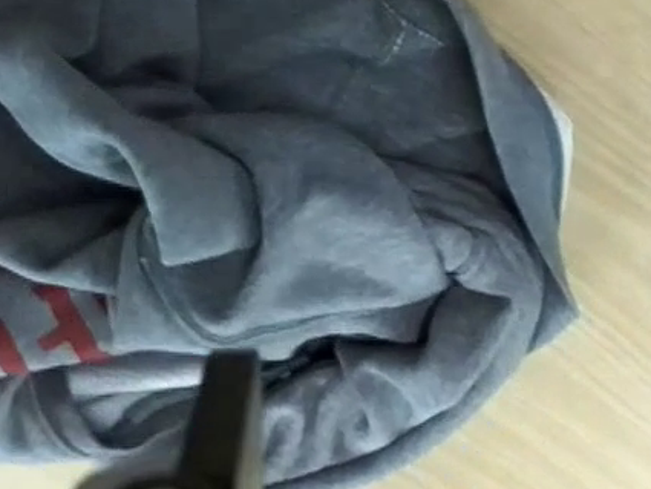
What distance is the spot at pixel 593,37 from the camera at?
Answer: 52 centimeters
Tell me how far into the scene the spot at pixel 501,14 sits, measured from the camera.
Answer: 51 centimeters
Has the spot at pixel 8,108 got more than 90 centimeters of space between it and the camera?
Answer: nope
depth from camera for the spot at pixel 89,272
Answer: 47 centimeters
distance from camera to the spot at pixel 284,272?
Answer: 48 centimeters
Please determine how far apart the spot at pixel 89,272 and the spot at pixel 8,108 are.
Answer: 7 centimeters
